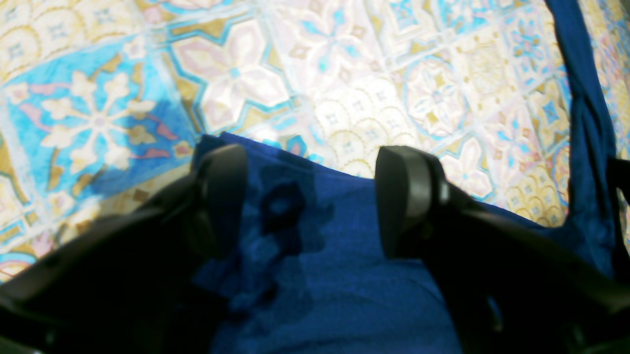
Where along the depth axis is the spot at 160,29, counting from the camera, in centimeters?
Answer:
18.3 centimeters.
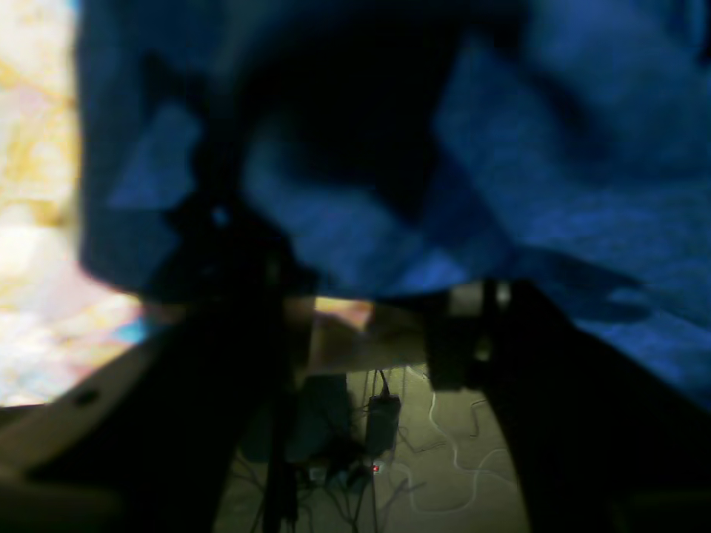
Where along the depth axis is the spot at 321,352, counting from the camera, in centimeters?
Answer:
11.9 centimeters.
